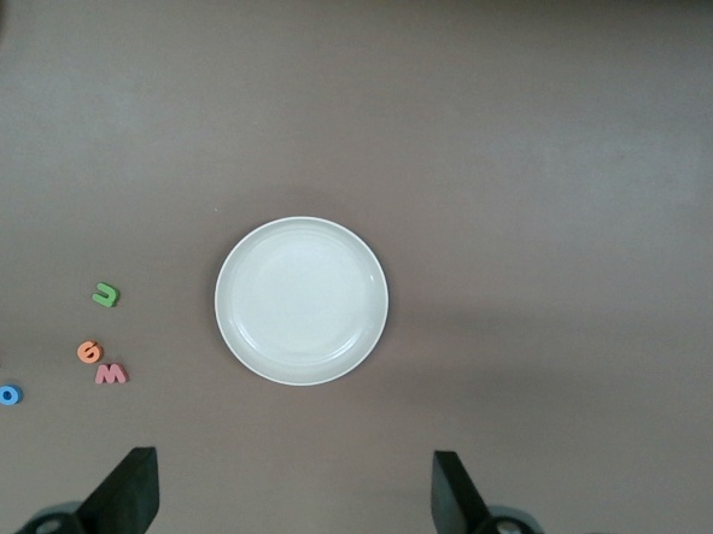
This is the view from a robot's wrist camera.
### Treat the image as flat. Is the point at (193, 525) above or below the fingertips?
below

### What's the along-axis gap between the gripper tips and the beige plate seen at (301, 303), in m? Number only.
0.394

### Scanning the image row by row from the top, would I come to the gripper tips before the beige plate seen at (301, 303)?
no

